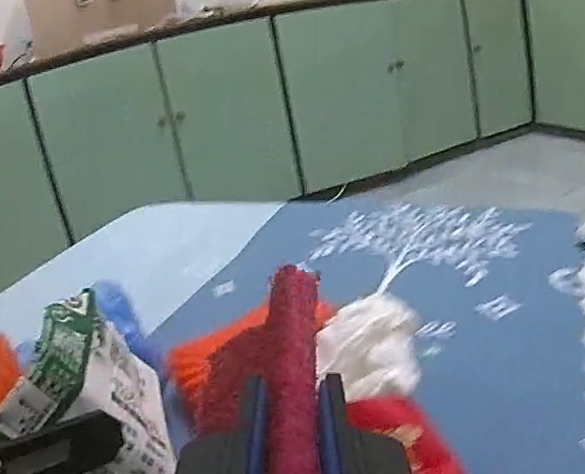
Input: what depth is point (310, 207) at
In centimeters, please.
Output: 65.1 cm
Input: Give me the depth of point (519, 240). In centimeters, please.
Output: 47.9 cm
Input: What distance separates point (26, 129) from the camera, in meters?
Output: 1.591 m
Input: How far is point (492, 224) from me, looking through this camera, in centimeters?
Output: 52.1 cm
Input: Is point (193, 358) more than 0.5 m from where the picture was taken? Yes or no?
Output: No
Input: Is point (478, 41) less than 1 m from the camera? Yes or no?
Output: No
